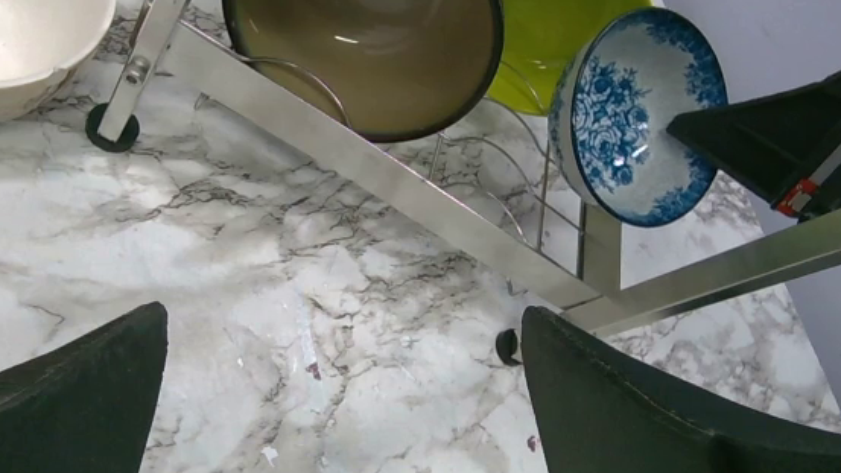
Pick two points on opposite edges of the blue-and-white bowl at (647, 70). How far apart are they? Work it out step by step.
Physical span ≈ 11.8 cm
Edges: (621, 220), (653, 8)
Apparent span = √((653 - 621)² + (220 - 8)²) = 214 px
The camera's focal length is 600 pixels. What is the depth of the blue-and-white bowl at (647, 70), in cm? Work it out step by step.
Depth = focal length × physical span / apparent span = 600 × 11.8 / 214 = 33.1 cm
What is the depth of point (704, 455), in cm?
6.8
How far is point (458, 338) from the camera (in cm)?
36.0
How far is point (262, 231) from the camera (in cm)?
31.2
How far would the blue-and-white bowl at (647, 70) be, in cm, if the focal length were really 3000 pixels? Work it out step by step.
Depth = focal length × physical span / apparent span = 3000 × 11.8 / 214 = 165.4 cm
